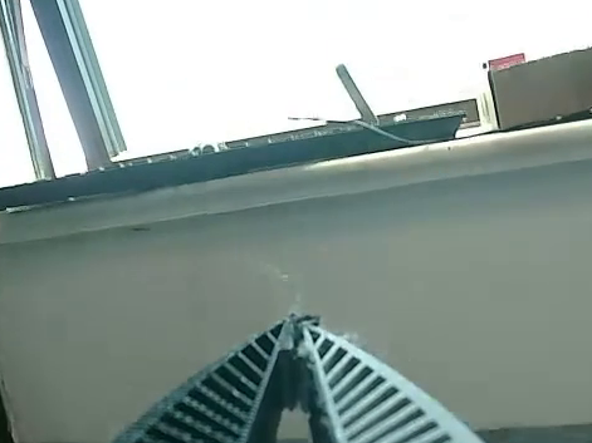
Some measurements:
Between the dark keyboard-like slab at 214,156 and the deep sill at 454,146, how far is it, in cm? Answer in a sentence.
The estimated distance from the dark keyboard-like slab at 214,156 to the deep sill at 454,146 is 21.2 centimetres.
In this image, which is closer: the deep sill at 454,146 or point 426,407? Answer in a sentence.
When the deep sill at 454,146 and point 426,407 are compared by distance to the camera, the closer is point 426,407.
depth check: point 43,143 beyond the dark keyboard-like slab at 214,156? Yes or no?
Yes.
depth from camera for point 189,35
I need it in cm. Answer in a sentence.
By my estimate, point 189,35 is 74.8 centimetres from the camera.
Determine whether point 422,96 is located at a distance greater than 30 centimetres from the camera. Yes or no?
Yes.
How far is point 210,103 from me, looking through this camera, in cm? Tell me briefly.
Along the camera's viewing axis, point 210,103 is 75.9 centimetres out.
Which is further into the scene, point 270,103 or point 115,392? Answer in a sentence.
Of point 270,103 and point 115,392, the one farther from the camera is point 270,103.
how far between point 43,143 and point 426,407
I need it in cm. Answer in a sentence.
Measured point to point, point 43,143 and point 426,407 are 73.3 centimetres apart.
